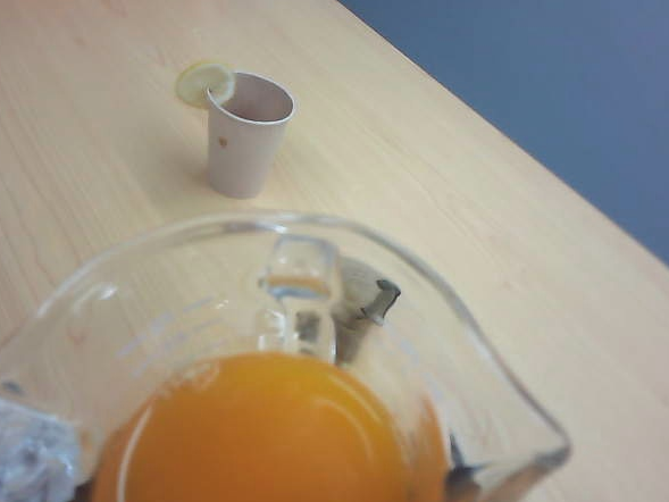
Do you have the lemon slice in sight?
Yes
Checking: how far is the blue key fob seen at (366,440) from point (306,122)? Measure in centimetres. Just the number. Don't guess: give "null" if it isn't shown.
null
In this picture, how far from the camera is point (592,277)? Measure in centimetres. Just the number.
55.2
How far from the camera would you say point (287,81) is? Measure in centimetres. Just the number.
65.0
